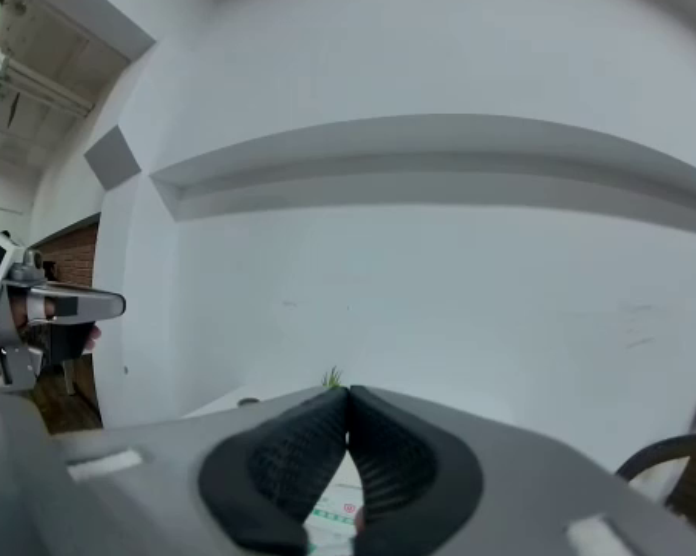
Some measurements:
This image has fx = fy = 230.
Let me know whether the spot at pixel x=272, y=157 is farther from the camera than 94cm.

No

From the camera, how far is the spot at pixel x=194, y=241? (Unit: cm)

Depth: 80.4cm.

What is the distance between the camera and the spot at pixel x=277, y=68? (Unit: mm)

I'd estimate 562mm.

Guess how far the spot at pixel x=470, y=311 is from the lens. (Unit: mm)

545mm from the camera.

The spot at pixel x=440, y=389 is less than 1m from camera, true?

Yes

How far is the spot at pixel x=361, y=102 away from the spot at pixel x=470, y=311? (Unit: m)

About 0.584m apart.

